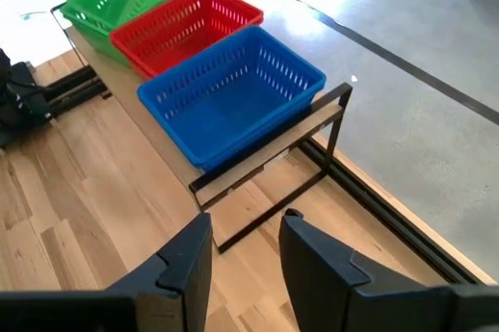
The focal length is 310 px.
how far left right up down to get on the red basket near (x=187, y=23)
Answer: Lining the jaws up with the red basket near (x=187, y=23) requires a translation of 63 mm left and 102 mm up.
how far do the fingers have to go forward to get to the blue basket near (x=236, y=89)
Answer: The gripper's remaining advance to be level with the blue basket near (x=236, y=89) is 301 mm.
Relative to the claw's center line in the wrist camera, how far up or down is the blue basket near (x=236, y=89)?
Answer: To bring the jaws onto the blue basket near (x=236, y=89) vertically in the wrist view, the gripper should travel 15 mm up.
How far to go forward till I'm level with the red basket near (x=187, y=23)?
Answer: The approach depth from the fingertips to the red basket near (x=187, y=23) is about 434 mm.
